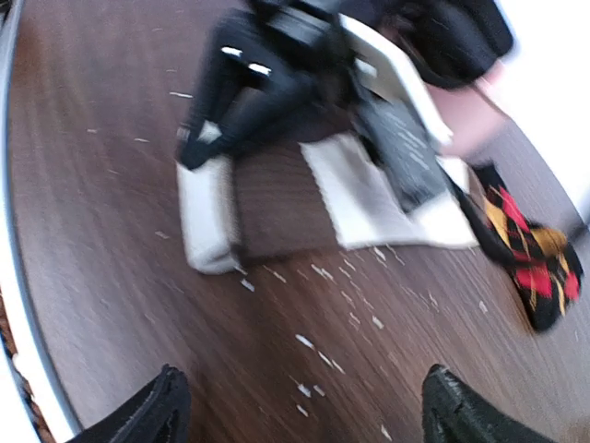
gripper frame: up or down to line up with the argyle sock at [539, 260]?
down
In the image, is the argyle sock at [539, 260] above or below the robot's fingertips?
above
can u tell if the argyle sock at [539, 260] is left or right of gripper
right
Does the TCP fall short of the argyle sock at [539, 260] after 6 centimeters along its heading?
yes
